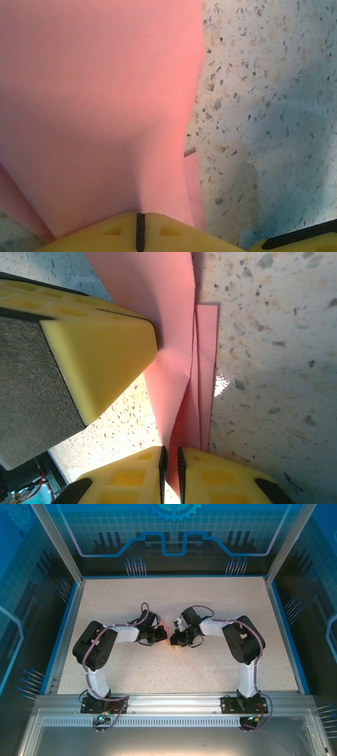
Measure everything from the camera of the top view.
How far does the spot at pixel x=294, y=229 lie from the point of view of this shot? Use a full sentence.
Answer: Seen from the camera, the spot at pixel x=294, y=229 lies at a depth of 16.8 centimeters.
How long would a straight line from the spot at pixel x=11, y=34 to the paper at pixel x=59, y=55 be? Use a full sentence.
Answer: The straight-line distance between the spot at pixel x=11, y=34 and the paper at pixel x=59, y=55 is 1.1 centimeters.
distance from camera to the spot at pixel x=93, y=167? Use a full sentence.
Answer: The photo places the spot at pixel x=93, y=167 at a depth of 8.1 centimeters.
